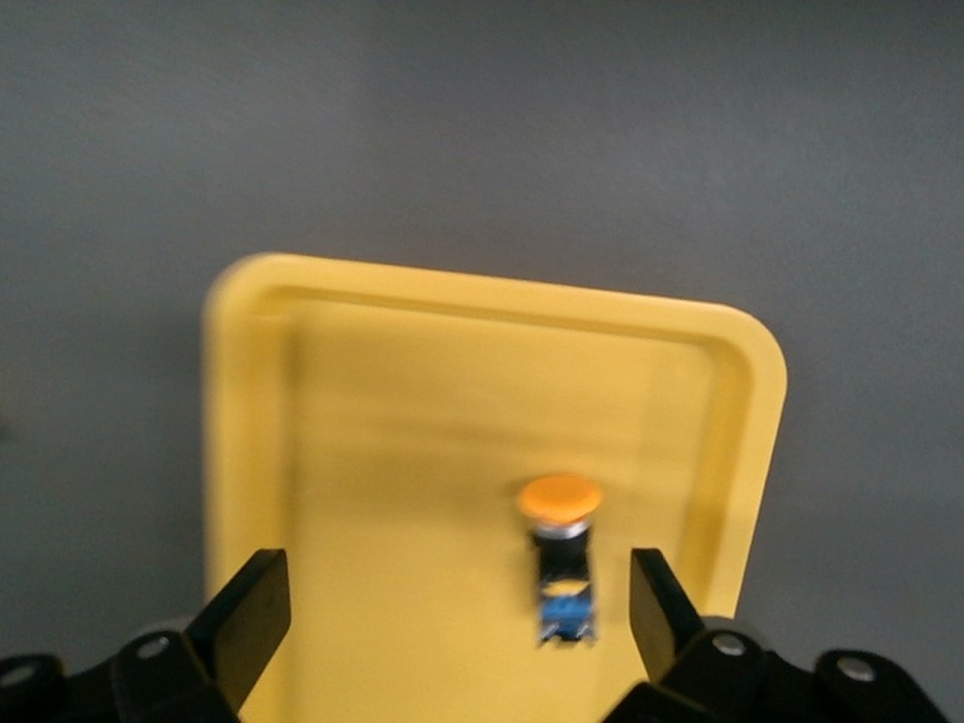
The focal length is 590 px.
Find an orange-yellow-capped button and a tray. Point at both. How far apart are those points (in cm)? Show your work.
Orange-yellow-capped button: pixel (558, 497), depth: about 28.1 cm
Tray: pixel (386, 402), depth: about 30.3 cm
Gap in the image plane: about 9.7 cm
Depth gap = 30.3 - 28.1 = 2.2 cm
Straight-line distance = sqrt(gap in the image plane^2 + depth gap^2) = sqrt(9.7^2 + 2.2^2) = 9.9 cm
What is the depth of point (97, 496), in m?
0.338
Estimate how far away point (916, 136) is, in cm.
25.3
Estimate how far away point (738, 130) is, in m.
0.260
